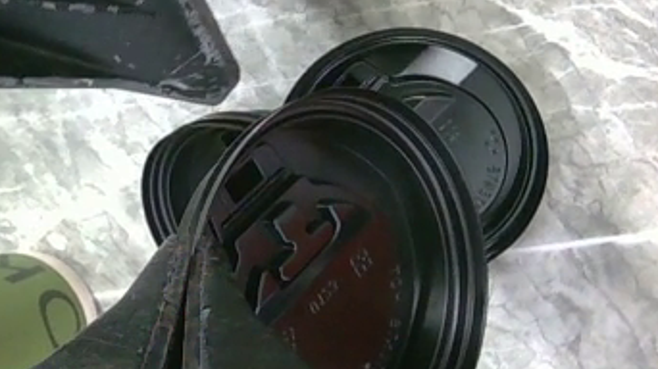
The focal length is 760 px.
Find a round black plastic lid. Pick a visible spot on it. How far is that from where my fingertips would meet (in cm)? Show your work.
Where the fingertips would meet: pixel (192, 255), depth: about 14.9 cm
Round black plastic lid: pixel (472, 98), depth: about 25.9 cm
Forward = object depth - fingertip depth = 25.9 - 14.9 = 11.0 cm
Right of the fingertips: about 9.2 cm
Down from the fingertips: about -4.0 cm
Total distance = sqrt(forward^2 + right^2 + down^2) = sqrt(11.0^2 + 9.2^2 + (-4.0)^2) = 14.9 cm
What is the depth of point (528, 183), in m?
0.26
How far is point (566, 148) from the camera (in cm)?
26.4
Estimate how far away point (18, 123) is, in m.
0.33
